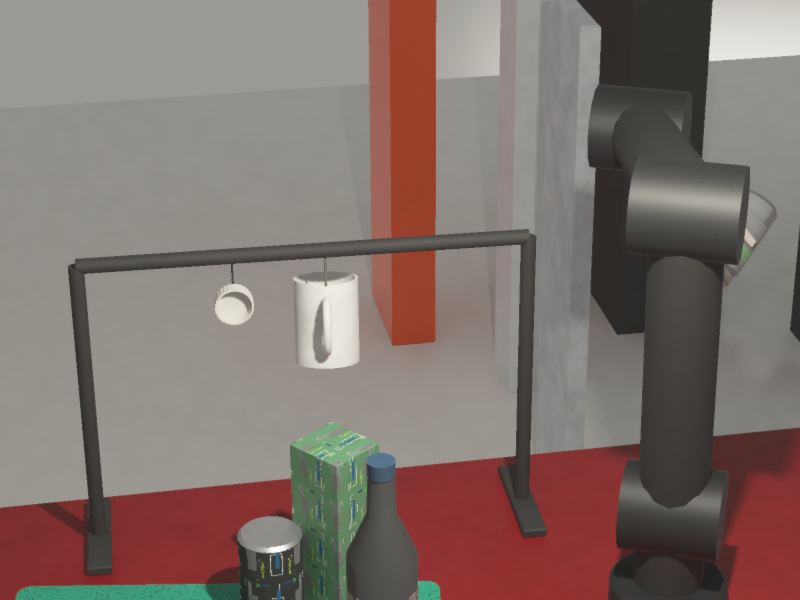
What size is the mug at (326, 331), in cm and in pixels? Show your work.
Physical size: about 10.0 cm
Edge pixels: (325, 286), (328, 368)
Size in the image = sqrt((328 - 325)^2 + (368 - 286)^2) = 82 px
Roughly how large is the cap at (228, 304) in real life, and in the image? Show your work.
Physical size: about 4.6 cm
Edge pixels: (214, 304), (253, 304)
Size in the image = 253 - 214 = 39 px
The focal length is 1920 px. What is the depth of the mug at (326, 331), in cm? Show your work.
Distance from the camera = focal length * physical size / size in the image = 1920 * 10.0 / 82 = 234.1 cm
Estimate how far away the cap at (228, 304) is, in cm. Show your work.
Distance from the camera = focal length * physical size / size in the image = 1920 * 4.6 / 39 = 226.5 cm
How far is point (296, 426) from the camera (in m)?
4.469
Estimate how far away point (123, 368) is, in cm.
473.3
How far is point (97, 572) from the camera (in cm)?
231.1
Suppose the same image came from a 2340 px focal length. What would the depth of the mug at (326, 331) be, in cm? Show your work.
Distance from the camera = focal length * physical size / size in the image = 2340 * 10.0 / 82 = 285.4 cm
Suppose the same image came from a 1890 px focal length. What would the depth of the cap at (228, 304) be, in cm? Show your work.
Distance from the camera = focal length * physical size / size in the image = 1890 * 4.6 / 39 = 222.9 cm
